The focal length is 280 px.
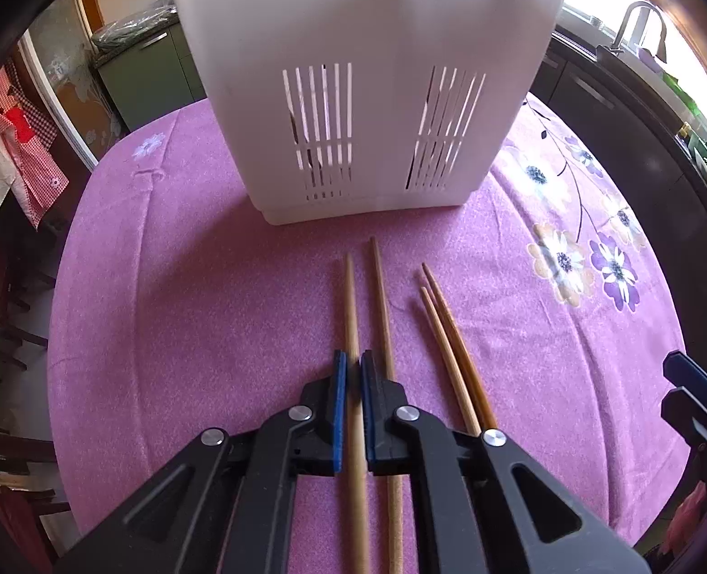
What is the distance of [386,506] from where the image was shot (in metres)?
0.10

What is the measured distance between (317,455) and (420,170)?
0.429 feet

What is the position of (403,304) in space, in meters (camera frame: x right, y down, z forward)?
(0.025, 0.009, 0.140)

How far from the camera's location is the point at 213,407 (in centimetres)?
11.7

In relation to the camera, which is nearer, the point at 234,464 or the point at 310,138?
the point at 234,464

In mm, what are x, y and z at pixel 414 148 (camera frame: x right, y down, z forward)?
(28, -64, 116)

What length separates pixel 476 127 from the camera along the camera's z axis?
104 millimetres

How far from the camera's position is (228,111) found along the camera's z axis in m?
0.08

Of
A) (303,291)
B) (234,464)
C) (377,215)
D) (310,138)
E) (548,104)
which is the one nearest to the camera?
(234,464)

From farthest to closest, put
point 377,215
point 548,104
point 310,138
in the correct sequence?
point 548,104 > point 377,215 > point 310,138

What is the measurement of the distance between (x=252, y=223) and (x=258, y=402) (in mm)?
104

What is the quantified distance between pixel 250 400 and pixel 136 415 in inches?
3.07

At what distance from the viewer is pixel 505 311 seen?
139 mm

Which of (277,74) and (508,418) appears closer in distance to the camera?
(277,74)

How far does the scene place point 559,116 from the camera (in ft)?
1.64

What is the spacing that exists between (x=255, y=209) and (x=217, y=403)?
0.12 m

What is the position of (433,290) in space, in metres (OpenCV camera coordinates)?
(0.042, 0.002, 0.141)

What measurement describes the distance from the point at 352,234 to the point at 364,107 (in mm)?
77

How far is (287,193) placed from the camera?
13.3 centimetres

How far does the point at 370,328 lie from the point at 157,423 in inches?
5.13

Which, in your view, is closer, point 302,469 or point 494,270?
point 302,469

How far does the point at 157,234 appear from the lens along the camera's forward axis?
0.16m

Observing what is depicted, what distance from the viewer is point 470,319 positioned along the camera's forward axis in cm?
13.7
